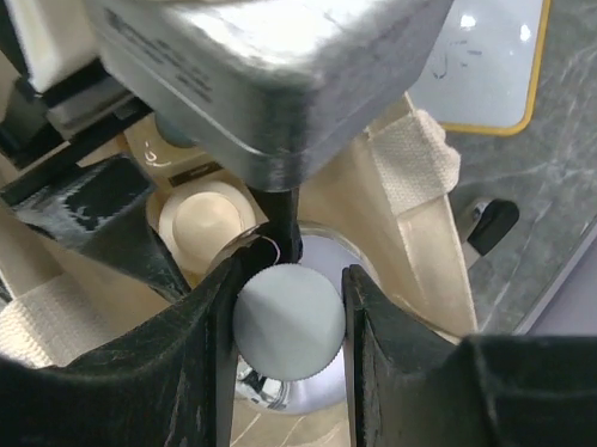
pixel 418,295 camera depth: 211 mm.
estimated depth of pixel 162,200: 342 mm.
farther object (pixel 40,282 | pixel 250,316): Pixel 40,282.
camera depth of pixel 576,377: 33 mm.
more remote of pixel 104,281 and pixel 193,159: Pixel 193,159.
range pixel 576,377 to pixel 193,159: 296 mm.
